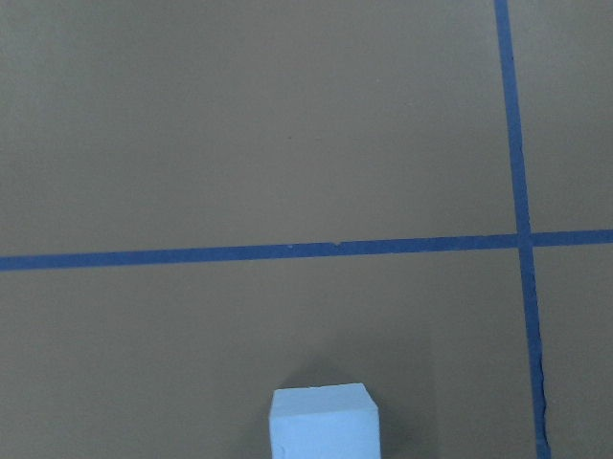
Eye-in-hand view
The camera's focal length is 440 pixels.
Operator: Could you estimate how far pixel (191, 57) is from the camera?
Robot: 0.326 m
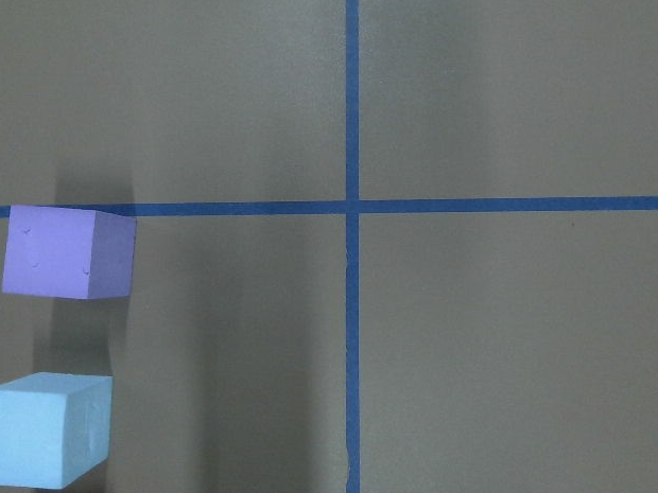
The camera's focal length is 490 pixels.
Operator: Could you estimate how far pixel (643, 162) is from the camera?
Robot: 0.369 m
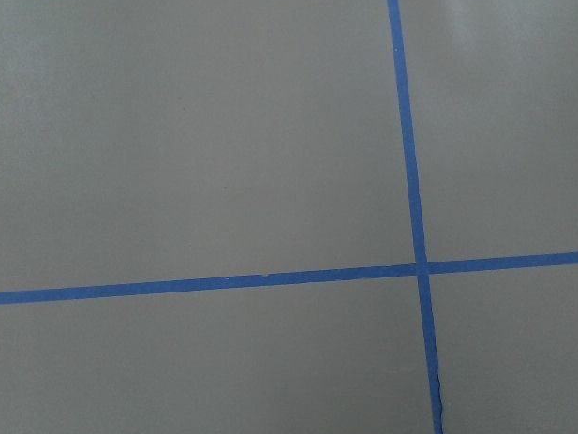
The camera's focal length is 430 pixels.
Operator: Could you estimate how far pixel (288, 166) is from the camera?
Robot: 0.384 m
